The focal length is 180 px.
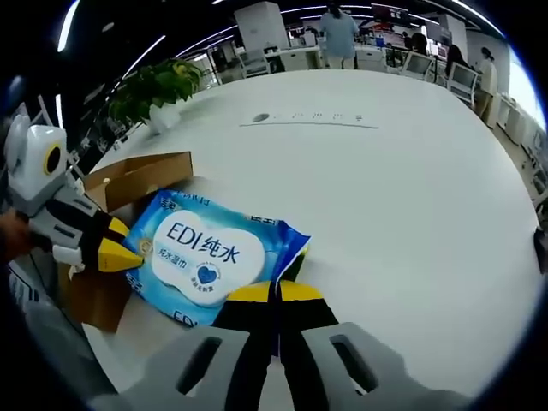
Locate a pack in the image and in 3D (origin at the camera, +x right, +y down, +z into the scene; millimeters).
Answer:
(205,255), at (-57, 44, 137)

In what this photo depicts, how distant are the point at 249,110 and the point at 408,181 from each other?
410mm

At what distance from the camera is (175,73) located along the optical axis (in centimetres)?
42.6

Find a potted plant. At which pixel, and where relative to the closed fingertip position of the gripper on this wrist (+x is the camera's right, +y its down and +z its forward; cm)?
(158, 86), offset (-39.9, -44.2, 28.9)

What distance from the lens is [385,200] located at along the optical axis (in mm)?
174

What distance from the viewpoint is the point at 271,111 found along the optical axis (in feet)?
1.275

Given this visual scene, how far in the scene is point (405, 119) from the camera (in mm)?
269

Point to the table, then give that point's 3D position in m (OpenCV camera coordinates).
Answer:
(411,197), at (0.159, -0.006, 0.166)

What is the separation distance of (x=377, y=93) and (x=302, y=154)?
0.352 meters

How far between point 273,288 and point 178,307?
0.276 feet

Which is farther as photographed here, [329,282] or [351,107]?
[351,107]

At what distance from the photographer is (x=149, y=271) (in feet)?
0.423

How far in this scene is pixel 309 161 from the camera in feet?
0.791

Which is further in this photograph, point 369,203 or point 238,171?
point 238,171

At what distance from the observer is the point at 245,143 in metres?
0.315

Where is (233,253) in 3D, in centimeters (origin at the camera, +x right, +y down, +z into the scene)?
(-3.3, 4.1, 13.7)

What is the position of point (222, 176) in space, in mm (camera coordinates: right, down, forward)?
(-81, -39, 266)

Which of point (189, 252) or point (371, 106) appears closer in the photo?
point (189, 252)

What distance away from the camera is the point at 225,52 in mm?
4047
